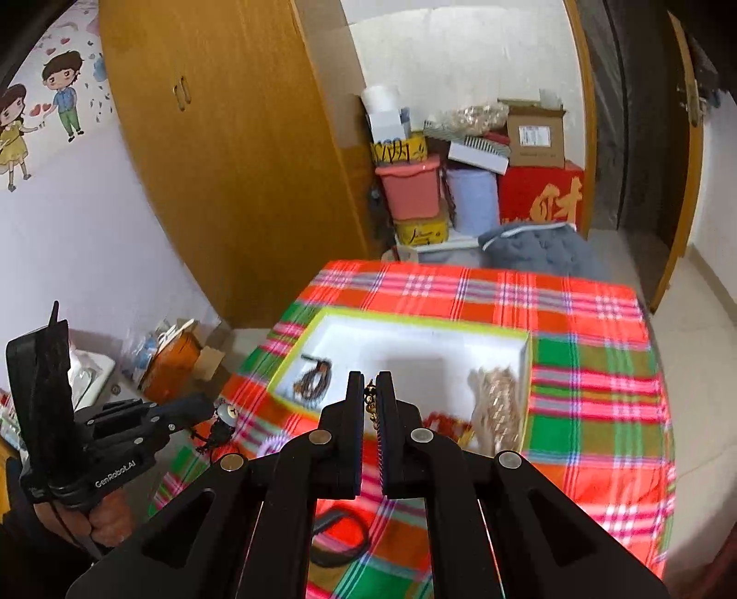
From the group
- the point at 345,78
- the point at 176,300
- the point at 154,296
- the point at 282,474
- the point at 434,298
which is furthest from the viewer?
the point at 176,300

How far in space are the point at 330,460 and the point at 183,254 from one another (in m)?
1.22

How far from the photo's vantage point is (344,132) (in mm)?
678

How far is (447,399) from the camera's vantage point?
0.931 feet

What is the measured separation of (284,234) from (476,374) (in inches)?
29.05

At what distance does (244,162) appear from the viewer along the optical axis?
0.68 meters

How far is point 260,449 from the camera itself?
11.03 inches

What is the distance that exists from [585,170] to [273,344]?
126.4 cm

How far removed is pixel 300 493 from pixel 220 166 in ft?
2.96

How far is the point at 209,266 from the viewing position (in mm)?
1011

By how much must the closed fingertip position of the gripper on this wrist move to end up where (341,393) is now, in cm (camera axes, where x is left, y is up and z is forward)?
(3.1, -6.2, 19.3)

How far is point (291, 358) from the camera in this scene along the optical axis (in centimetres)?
35.0

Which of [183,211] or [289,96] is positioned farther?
[183,211]

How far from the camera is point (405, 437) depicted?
79 millimetres

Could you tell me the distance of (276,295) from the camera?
1060mm

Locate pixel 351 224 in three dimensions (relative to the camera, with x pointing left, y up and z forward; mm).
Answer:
(45, 245, 788)

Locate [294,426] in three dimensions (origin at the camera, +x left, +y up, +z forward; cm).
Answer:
(8.4, -13.6, 30.2)

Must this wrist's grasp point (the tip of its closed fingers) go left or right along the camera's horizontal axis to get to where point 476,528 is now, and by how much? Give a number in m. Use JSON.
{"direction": "right", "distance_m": 0.022}

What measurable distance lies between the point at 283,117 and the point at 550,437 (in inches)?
32.19

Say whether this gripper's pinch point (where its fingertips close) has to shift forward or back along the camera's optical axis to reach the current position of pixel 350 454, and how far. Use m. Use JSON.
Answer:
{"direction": "back", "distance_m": 0.056}

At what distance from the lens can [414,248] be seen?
1.01 meters

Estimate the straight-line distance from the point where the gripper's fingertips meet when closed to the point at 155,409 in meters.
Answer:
0.16

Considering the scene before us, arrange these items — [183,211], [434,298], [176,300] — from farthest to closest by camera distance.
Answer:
[176,300]
[183,211]
[434,298]

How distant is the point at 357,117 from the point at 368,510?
99.1 centimetres

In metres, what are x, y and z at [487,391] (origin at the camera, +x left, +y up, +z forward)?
(-0.109, -0.074, 0.231)

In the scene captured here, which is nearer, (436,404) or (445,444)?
(445,444)

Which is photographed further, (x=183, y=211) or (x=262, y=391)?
(x=183, y=211)
